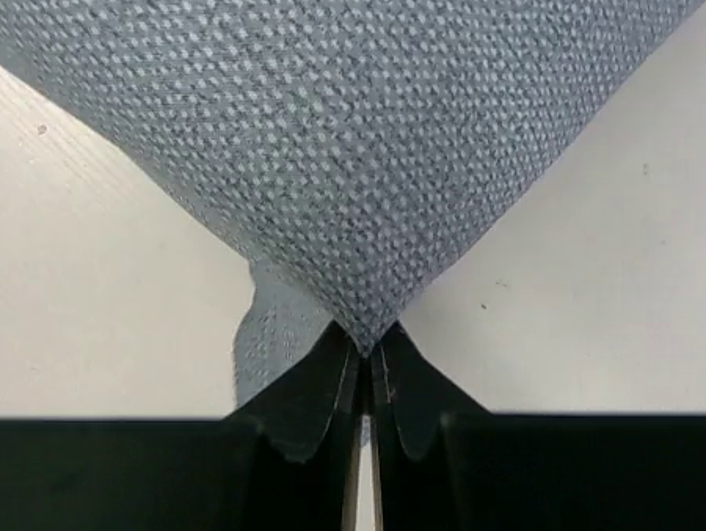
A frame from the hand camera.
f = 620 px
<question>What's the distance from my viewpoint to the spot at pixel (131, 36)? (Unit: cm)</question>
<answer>About 13.3 cm.</answer>
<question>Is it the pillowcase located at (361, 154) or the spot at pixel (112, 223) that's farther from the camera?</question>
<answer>The spot at pixel (112, 223).</answer>
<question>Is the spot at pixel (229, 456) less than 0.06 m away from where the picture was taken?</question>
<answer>Yes.</answer>
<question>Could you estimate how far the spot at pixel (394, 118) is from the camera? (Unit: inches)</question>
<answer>About 5.4 in.</answer>
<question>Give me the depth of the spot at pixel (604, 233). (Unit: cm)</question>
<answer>About 34.4 cm.</answer>
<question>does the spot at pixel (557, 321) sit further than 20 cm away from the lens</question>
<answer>Yes.</answer>
